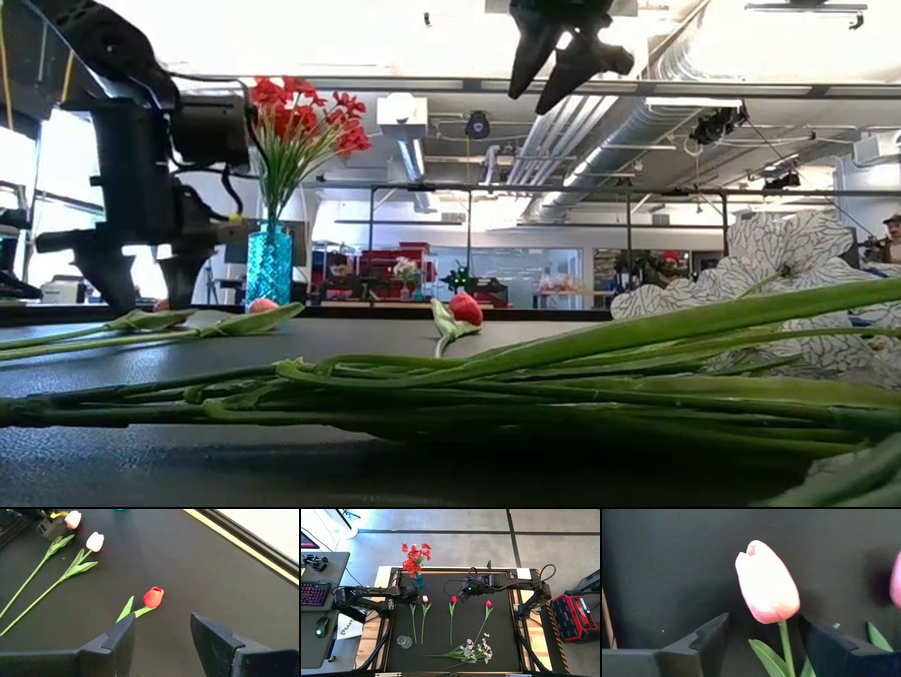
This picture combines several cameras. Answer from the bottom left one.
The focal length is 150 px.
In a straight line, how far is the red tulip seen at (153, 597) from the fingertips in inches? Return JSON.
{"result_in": 8.0}
